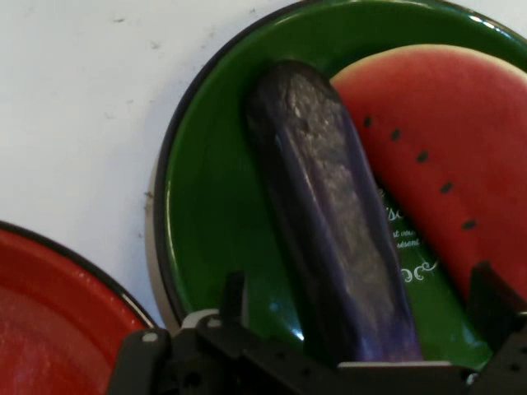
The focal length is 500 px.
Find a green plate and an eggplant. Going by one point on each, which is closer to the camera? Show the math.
Green plate: pixel (212, 218), depth ≈ 23.4 cm
Eggplant: pixel (326, 203), depth ≈ 20.9 cm
Depths: 20.9 < 23.4
Closer: eggplant
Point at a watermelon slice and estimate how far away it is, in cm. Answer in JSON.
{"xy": [438, 111], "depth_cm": 23.0}
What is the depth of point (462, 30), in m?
0.265
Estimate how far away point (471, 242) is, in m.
0.228
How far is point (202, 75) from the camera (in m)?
0.234
